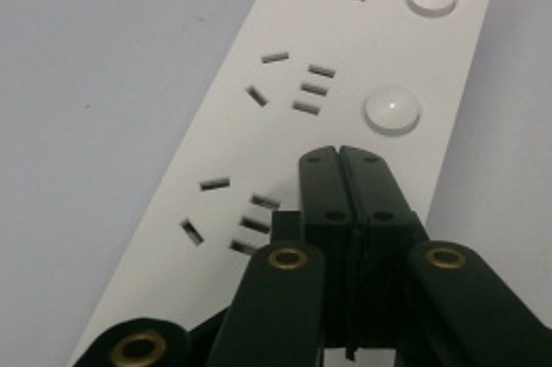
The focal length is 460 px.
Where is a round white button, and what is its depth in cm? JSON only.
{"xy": [390, 110], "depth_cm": 12.1}
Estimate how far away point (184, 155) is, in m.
0.122
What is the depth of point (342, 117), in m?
0.123
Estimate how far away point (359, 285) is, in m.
0.082
